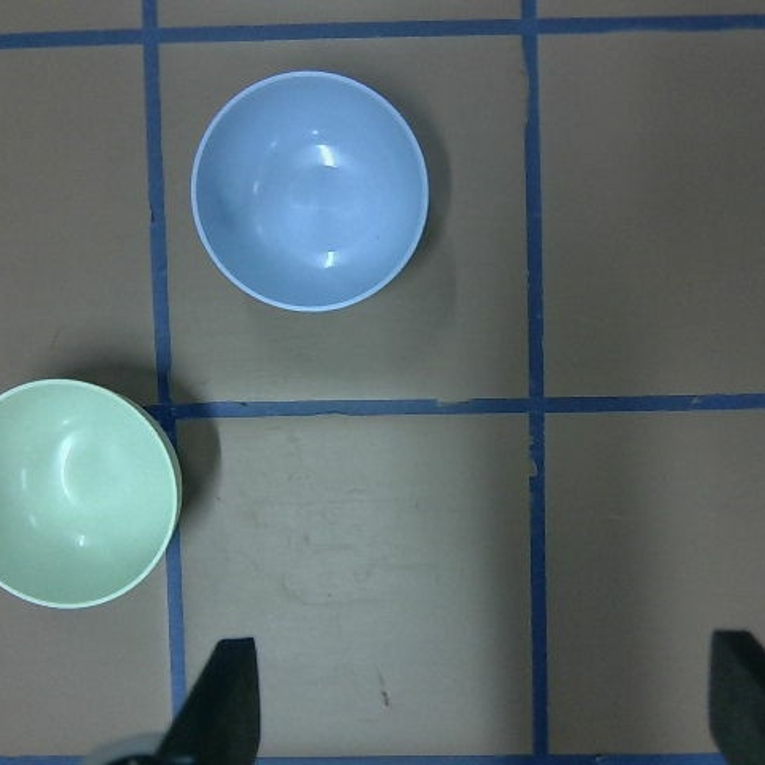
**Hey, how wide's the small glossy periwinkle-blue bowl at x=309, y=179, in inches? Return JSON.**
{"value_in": 5.3}

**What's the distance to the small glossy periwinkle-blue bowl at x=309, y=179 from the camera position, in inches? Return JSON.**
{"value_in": 18.2}

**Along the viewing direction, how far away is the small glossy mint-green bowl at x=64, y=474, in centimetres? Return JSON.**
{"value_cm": 48.1}

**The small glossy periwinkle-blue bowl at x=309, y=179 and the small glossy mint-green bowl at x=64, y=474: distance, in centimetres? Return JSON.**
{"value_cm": 24.8}

